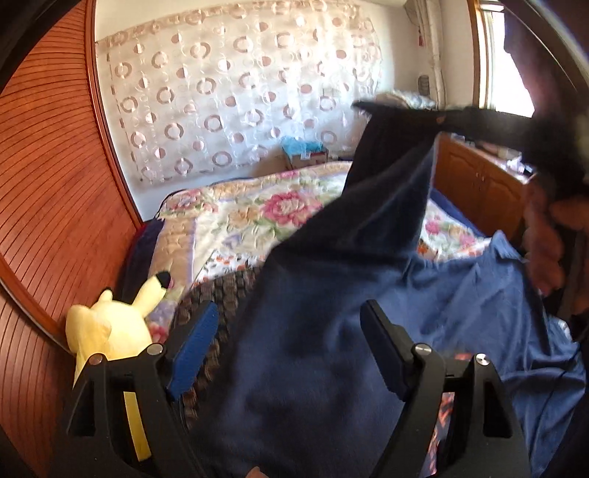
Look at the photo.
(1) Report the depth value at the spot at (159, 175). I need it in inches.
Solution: 65.0 inches
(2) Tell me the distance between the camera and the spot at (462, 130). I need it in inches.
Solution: 3.5 inches
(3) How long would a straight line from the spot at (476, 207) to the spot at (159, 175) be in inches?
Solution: 96.5 inches
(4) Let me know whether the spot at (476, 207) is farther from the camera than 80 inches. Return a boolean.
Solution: false
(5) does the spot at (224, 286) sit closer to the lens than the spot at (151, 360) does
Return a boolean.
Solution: false
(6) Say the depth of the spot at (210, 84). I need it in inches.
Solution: 50.5 inches
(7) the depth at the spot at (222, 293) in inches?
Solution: 8.5 inches
